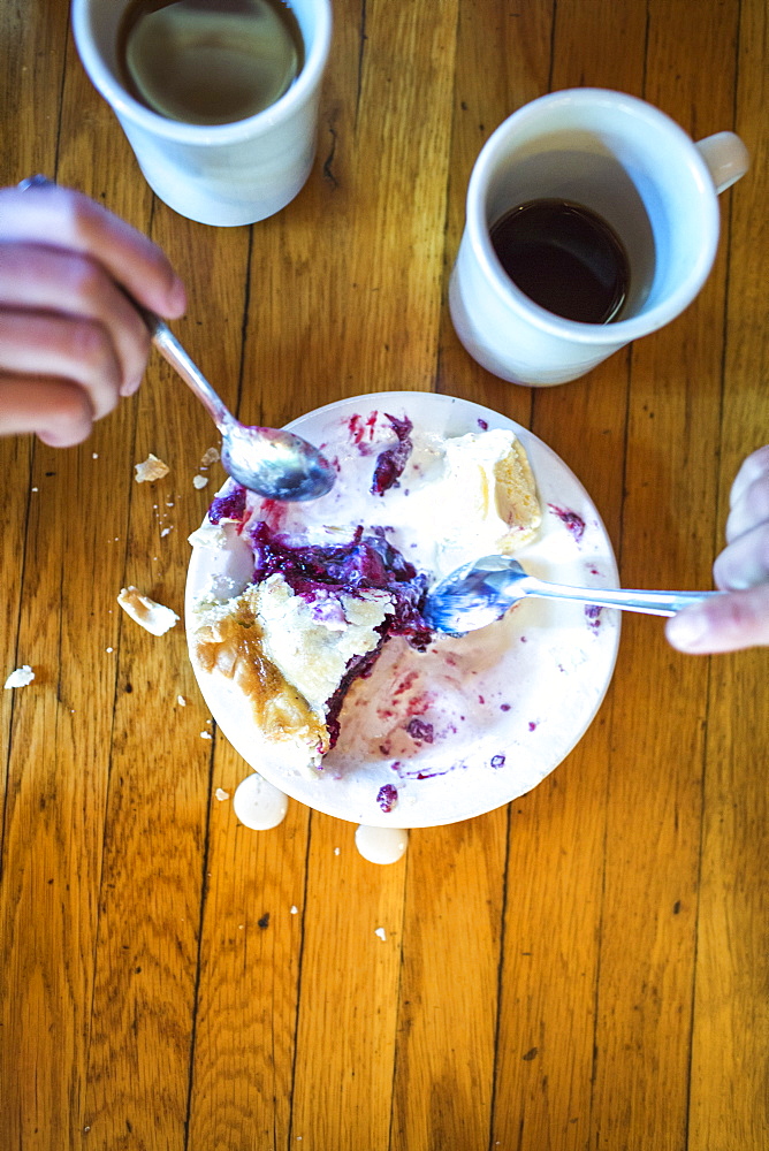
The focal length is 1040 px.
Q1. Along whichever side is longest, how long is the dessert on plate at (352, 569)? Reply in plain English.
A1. I'd guess 154 mm.

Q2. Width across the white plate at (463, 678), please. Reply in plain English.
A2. I'd estimate 178 mm.

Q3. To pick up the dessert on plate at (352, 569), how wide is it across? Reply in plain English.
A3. The dessert on plate at (352, 569): about 105 mm.

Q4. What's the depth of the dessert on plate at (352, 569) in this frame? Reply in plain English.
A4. It's 432 mm away.

